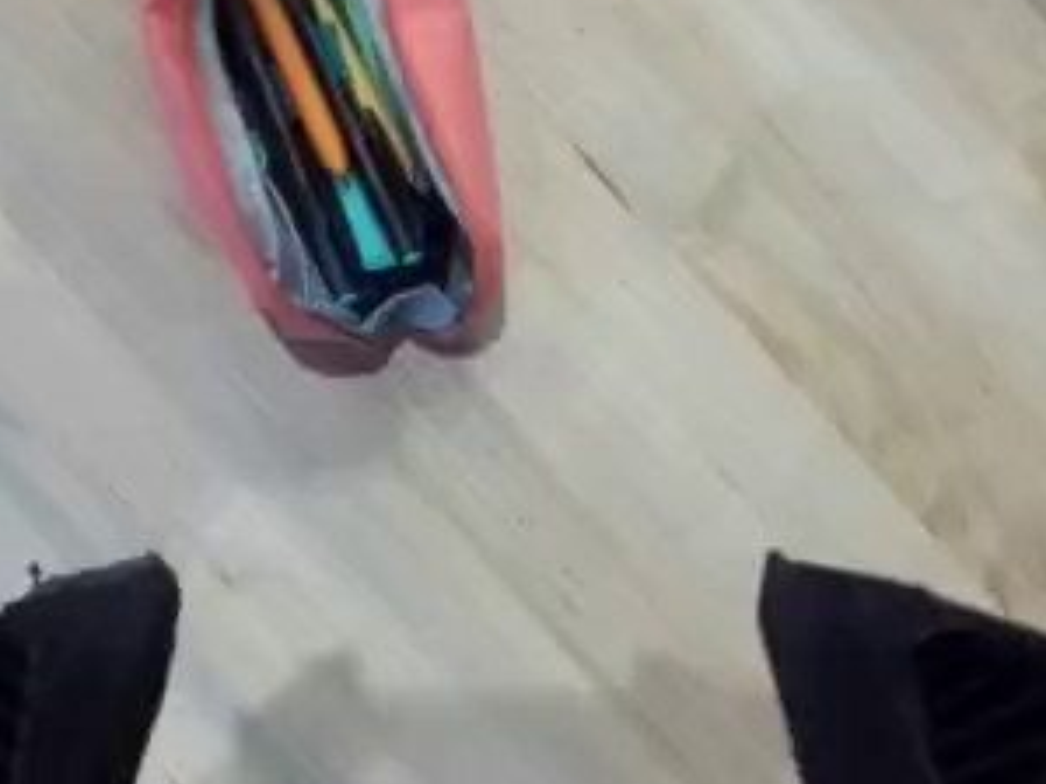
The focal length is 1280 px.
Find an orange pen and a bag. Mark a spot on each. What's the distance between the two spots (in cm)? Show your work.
Orange pen: at (278, 29), depth ≈ 44.9 cm
Bag: at (348, 208), depth ≈ 45.0 cm
Offset in the image plane ≈ 6.7 cm
Depth offset = 45.0 − 44.9 = 0.1 cm
Straight-line distance = √(offset in the image plane² + depth offset²) = √(6.7² + 0.1²) = 6.7 cm
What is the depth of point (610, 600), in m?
0.48
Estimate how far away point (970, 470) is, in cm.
49.6
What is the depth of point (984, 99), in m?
0.51
